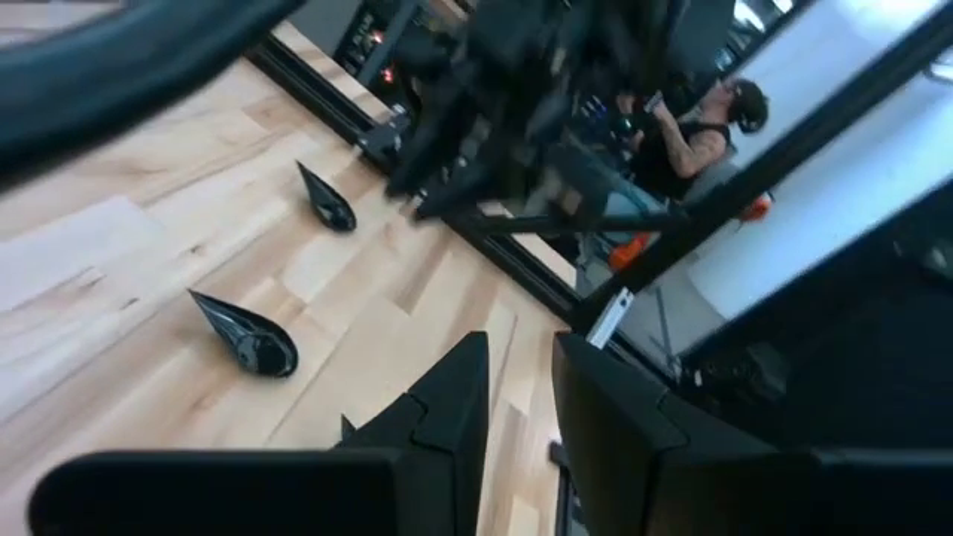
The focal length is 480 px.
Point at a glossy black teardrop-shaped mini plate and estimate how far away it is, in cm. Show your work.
Location: (259, 343)
Edges: (231, 353), (251, 313)
Size in the image = √((251 - 231)² + (353 - 313)²) = 45 px
True size ≈ 3.5 cm
Distance from the camera = focal length · true size / size in the image = 480 · 3.5 / 45 = 37.3 cm
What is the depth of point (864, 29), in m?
3.155
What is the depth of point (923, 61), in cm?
49.4
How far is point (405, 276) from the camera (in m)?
0.585
